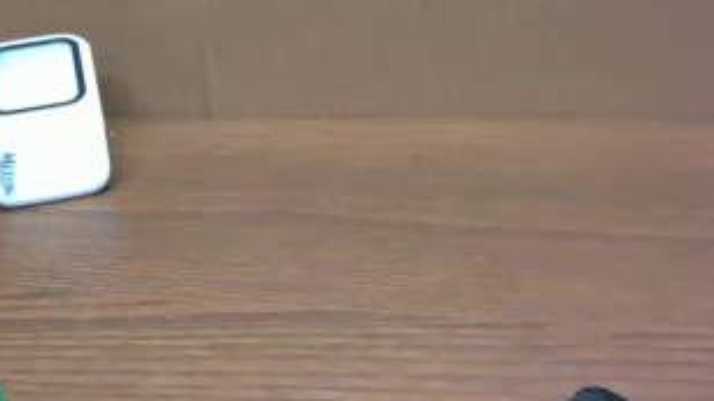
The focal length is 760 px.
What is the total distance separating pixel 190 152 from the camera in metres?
0.58

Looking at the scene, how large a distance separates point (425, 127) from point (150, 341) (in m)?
0.31

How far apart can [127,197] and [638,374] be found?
32.9 centimetres

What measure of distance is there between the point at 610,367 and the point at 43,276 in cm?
30.6

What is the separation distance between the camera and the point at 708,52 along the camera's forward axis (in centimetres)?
59.6

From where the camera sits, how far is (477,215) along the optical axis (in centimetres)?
50.0

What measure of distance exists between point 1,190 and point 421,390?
1.035ft

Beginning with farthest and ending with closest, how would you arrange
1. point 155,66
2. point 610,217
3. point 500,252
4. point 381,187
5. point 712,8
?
1. point 155,66
2. point 712,8
3. point 381,187
4. point 610,217
5. point 500,252

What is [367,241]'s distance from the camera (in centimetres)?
47.2

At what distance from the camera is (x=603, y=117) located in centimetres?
62.5

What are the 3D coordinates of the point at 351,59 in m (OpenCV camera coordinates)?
(-0.006, -0.114, 0.614)

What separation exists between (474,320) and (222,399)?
5.35 inches

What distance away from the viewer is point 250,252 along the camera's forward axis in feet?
1.51

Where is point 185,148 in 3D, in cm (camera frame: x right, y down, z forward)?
(-13.7, -4.1, 59.0)

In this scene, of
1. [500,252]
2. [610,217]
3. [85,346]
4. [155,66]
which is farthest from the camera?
[155,66]

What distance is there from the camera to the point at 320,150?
58.3cm

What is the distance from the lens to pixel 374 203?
1.679 ft

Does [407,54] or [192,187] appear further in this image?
[407,54]

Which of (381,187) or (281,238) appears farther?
(381,187)

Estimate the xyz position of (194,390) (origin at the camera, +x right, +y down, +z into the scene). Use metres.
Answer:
(-0.077, 0.090, 0.358)

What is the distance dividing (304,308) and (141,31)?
0.32 metres

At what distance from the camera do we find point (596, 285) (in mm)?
438

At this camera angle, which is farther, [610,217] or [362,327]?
[610,217]
